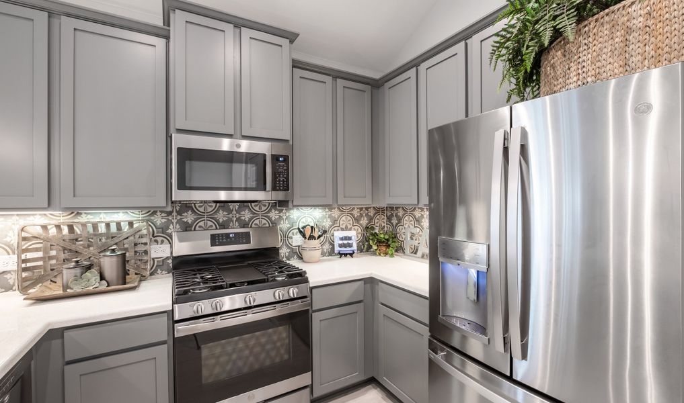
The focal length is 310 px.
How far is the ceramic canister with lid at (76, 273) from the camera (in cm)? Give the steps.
Edge pixels: (62, 290), (92, 263)
Physical size ≈ 22.2 cm
Size in the image = √((92 - 62)² + (290 - 263)²) = 40 px
Depth = focal length × physical size / size in the image = 310 × 22.2 / 40 = 172.1 cm
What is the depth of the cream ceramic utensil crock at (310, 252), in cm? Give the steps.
Edge pixels: (310, 240), (310, 263)
Physical size ≈ 19.3 cm
Size in the image = 263 - 240 = 23 px
Depth = focal length × physical size / size in the image = 310 × 19.3 / 23 = 260.1 cm
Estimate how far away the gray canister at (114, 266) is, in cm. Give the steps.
Edge pixels: (112, 245), (113, 286)
Physical size ≈ 23.7 cm
Size in the image = √((113 - 112)² + (286 - 245)²) = 41 px
Depth = focal length × physical size / size in the image = 310 × 23.7 / 41 = 179.2 cm
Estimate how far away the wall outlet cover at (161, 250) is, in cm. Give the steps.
Edge pixels: (150, 252), (170, 250)
Physical size ≈ 14.4 cm
Size in the image = √((170 - 150)² + (252 - 250)²) = 20 px
Depth = focal length × physical size / size in the image = 310 × 14.4 / 20 = 223.2 cm
